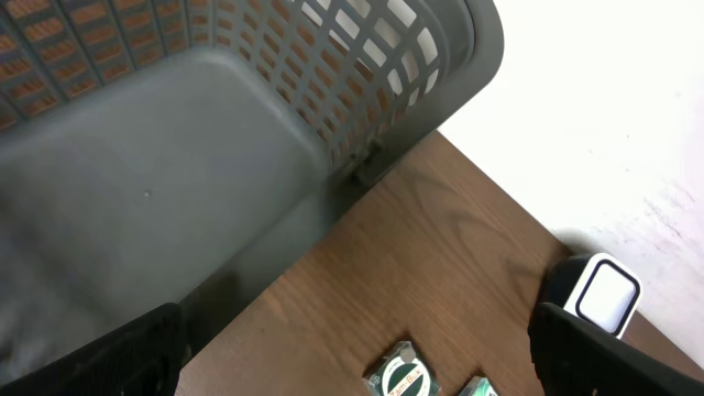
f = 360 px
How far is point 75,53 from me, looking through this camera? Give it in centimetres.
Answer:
Around 29.1 cm
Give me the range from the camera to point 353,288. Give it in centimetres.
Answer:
Around 42.5 cm
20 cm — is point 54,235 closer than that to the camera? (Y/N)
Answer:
N
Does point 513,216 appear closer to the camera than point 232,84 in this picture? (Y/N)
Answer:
N
